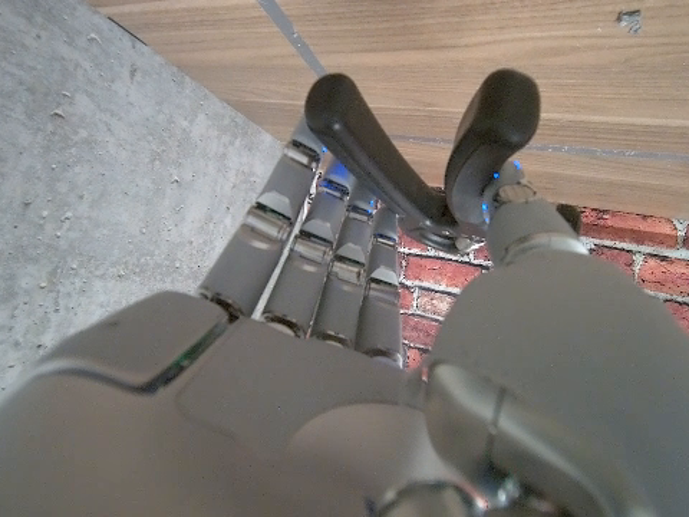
| point (582, 98) distance from viewpoint | 29.5 centimetres. |
| distance camera to point (171, 79) | 45.1 centimetres. |
| closer one (point (338, 59), point (263, 86)) | Point (338, 59). |
| depth margin point (685, 269) over point (22, 206) | 19.1 centimetres. |
| point (165, 160) range from camera | 46.3 centimetres. |
| point (582, 98) to point (171, 79) dist | 49.1 centimetres. |
| spatial distance point (263, 86) to point (22, 206) | 29.1 centimetres. |
